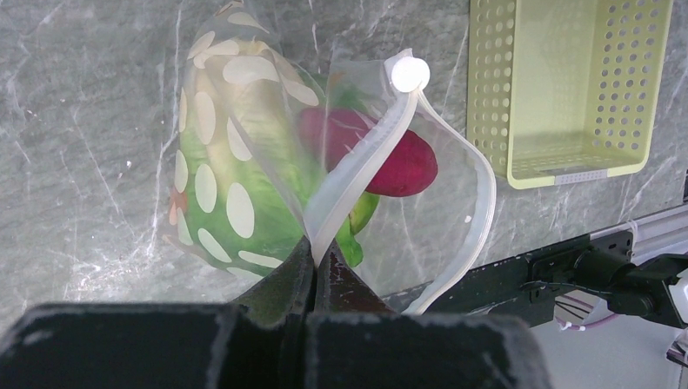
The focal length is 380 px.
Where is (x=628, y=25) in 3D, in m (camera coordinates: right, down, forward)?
(0.338, -0.201, 0.448)

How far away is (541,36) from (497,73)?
0.130 metres

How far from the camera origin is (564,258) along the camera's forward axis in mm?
549

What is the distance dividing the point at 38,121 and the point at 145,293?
7.16 inches

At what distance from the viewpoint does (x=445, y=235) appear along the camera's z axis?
48.0cm

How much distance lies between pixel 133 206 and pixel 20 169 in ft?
0.302

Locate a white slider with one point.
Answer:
(408, 73)

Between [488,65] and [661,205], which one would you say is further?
[661,205]

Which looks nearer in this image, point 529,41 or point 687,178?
point 529,41

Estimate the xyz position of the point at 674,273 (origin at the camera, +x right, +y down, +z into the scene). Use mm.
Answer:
(385, 92, 439)

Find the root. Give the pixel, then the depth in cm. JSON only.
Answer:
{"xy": [404, 163], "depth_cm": 25.1}

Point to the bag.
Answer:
(230, 185)

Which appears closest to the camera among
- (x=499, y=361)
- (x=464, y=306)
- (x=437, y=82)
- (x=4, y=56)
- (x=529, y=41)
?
(x=499, y=361)

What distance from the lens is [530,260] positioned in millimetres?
538

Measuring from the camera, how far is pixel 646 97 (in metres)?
0.441

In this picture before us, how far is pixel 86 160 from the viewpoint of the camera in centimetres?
32.8

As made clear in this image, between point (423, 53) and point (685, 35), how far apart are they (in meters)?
0.434

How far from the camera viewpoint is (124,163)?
0.339 metres

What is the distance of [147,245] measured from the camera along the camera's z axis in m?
0.361

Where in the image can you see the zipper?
(361, 172)

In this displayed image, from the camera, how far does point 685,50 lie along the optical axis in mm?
554
